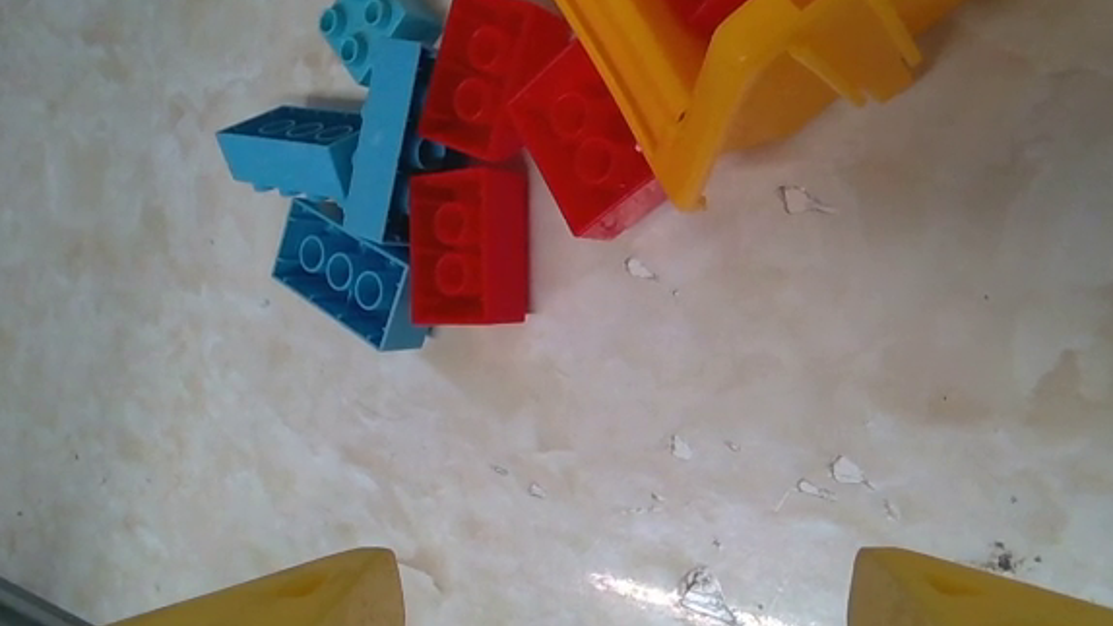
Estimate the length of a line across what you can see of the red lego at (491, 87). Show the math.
True size: about 4.7 cm
Edge pixels: (471, 155), (517, 1)
Apparent size = sqrt((517 - 471)^2 + (155 - 1)^2) = 161 px
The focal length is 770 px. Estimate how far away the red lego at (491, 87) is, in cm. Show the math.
Distance = focal length * true size / apparent size = 770 * 4.7 / 161 = 22.5 cm
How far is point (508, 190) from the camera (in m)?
0.238
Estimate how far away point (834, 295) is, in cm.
20.0
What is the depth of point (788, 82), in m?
0.161
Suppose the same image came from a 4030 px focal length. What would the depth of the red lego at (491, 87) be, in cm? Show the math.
Distance = focal length * true size / apparent size = 4030 * 4.7 / 161 = 117.6 cm
